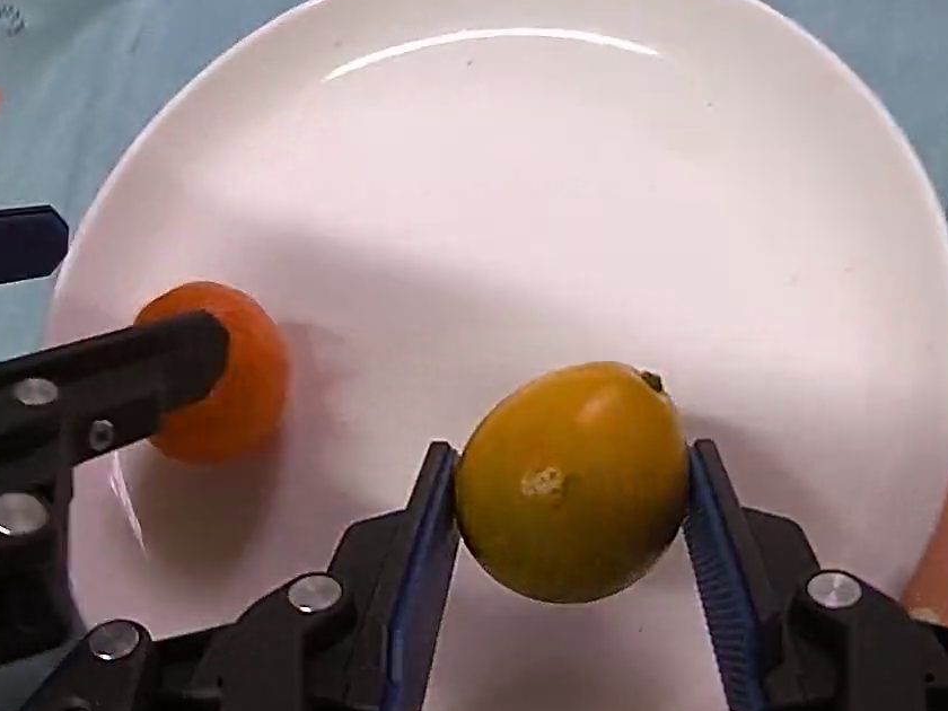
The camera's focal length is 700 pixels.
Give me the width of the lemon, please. About 3.8cm across.
